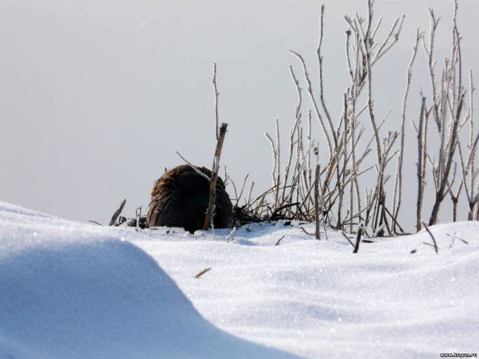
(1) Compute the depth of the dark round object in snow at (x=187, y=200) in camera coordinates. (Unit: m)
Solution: 1.880 m.
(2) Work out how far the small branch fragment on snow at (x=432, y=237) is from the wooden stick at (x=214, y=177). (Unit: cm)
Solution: 55.5 cm.
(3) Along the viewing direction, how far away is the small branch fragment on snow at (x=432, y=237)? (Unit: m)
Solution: 1.292 m.
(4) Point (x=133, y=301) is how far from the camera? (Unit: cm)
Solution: 103.2 cm.
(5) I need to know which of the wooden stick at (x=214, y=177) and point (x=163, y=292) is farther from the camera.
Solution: The wooden stick at (x=214, y=177).
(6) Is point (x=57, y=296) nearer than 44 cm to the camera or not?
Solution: No.
